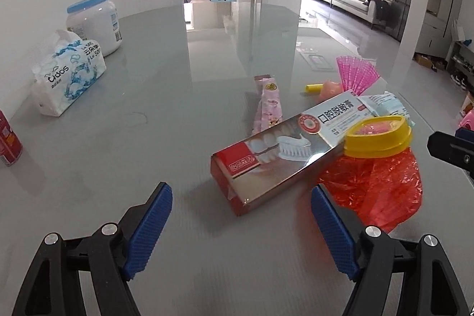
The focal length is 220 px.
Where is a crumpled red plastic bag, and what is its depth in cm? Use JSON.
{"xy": [382, 186], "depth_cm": 14.3}
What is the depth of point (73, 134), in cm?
26.1
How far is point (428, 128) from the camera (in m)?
0.28
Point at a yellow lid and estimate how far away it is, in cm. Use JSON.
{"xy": [377, 137], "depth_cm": 16.6}
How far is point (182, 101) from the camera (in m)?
0.32
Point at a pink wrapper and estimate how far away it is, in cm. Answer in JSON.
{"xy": [271, 107], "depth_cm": 26.9}
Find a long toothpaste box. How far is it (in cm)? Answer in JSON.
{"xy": [278, 154], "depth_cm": 19.5}
